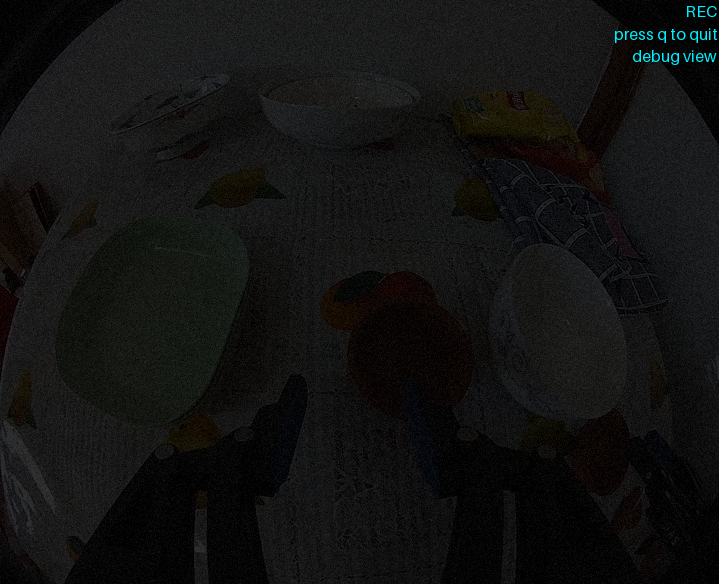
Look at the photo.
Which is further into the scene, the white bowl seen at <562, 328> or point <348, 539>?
white bowl seen at <562, 328>

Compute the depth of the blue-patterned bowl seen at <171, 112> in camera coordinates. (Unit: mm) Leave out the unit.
189

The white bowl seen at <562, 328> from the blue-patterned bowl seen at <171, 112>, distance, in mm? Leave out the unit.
433

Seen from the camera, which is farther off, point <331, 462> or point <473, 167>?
point <473, 167>

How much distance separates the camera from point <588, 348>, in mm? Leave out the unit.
158

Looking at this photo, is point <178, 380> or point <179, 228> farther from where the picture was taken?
point <179, 228>

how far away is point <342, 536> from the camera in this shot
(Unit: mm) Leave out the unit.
122

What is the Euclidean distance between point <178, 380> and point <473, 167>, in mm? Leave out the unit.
372

